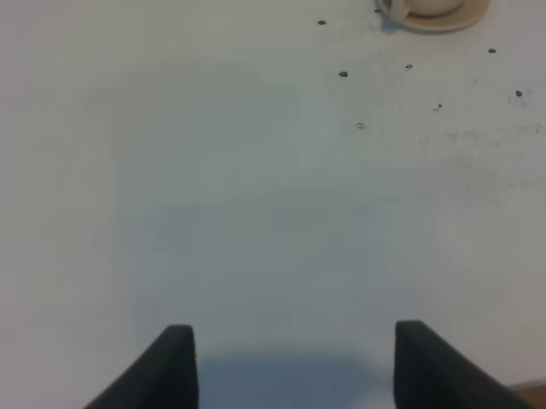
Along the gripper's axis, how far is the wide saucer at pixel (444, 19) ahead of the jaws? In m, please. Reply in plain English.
0.418 metres.
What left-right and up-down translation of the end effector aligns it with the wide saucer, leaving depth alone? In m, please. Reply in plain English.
0.155 metres to the right and 0.047 metres up.
